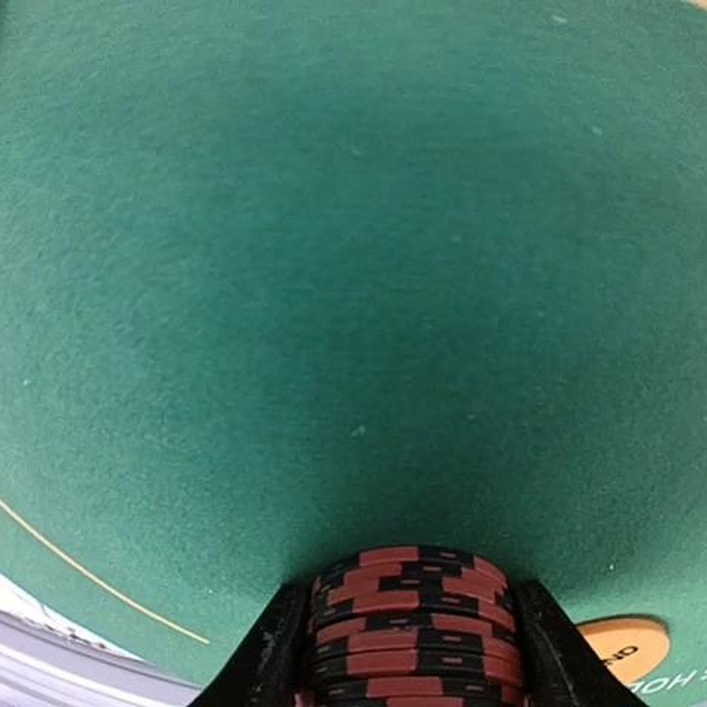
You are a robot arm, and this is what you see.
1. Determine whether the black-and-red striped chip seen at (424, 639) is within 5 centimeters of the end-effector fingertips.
yes
